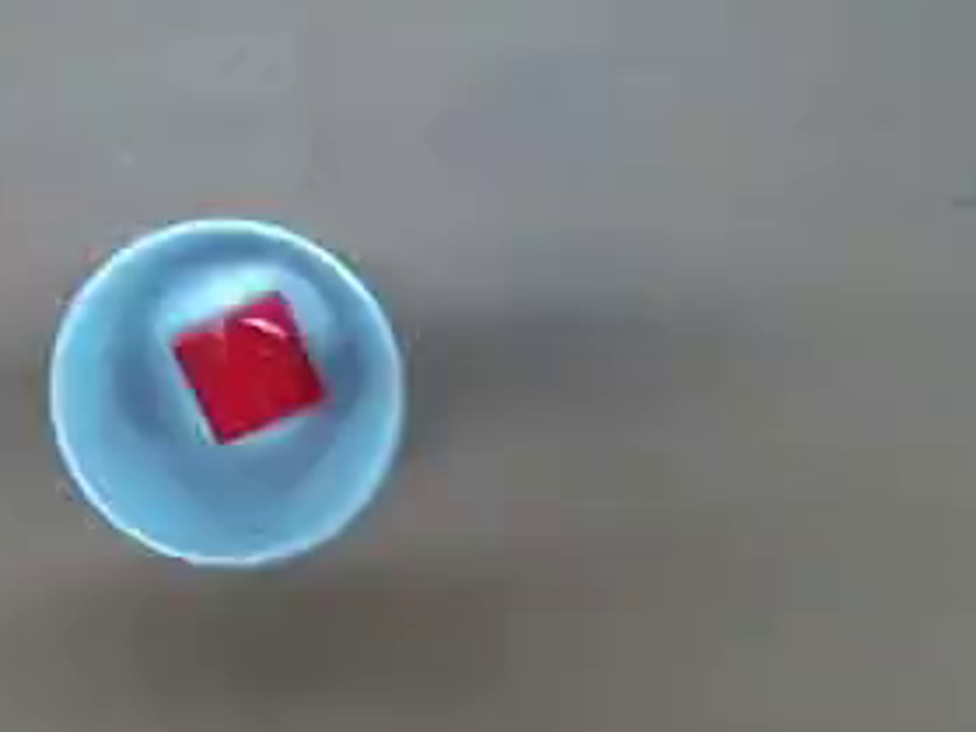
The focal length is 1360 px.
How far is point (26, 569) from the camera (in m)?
0.389
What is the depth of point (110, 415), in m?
0.328
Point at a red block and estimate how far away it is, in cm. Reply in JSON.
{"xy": [250, 373], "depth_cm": 33.7}
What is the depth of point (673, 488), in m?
0.383
